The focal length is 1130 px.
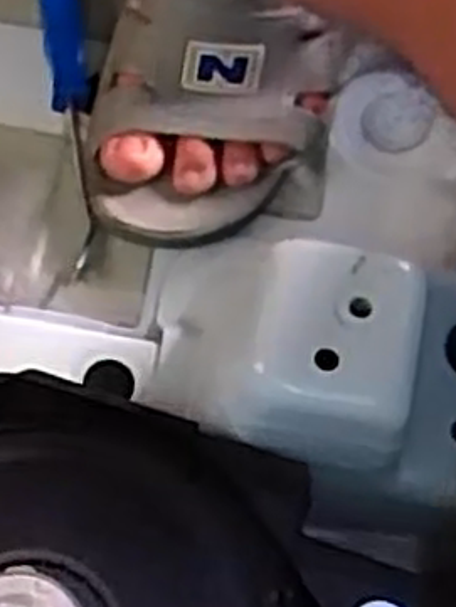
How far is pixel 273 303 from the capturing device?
18.00 inches

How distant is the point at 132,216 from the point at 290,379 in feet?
0.576

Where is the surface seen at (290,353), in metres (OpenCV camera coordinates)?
(0.024, 0.020, 0.446)

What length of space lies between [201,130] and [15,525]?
23.4cm

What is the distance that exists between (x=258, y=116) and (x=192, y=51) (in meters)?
0.047

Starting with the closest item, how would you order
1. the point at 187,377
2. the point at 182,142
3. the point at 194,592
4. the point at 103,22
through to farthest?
the point at 194,592 → the point at 187,377 → the point at 182,142 → the point at 103,22

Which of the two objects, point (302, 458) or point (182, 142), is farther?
point (182, 142)

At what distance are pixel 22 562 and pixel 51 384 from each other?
0.080 metres

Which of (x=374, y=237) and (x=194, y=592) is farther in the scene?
(x=374, y=237)

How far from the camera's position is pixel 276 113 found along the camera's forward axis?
59.8cm

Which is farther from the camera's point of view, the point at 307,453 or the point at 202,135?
the point at 202,135

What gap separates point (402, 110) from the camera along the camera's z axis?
2.122 feet

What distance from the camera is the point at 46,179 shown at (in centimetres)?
60.8

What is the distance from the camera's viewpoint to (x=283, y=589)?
17.10 inches

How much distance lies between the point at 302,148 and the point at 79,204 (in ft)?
0.387

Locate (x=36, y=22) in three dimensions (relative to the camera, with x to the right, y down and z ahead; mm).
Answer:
(-107, -154, 648)

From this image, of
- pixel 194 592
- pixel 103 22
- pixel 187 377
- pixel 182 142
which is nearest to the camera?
pixel 194 592

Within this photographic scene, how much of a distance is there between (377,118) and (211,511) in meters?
0.280

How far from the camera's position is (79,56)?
2.051 ft

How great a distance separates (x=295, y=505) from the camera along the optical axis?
1.479ft

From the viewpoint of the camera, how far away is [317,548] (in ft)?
1.451

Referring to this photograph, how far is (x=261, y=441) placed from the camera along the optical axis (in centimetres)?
46.2

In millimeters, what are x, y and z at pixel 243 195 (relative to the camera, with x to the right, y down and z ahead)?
(7, -54, 596)
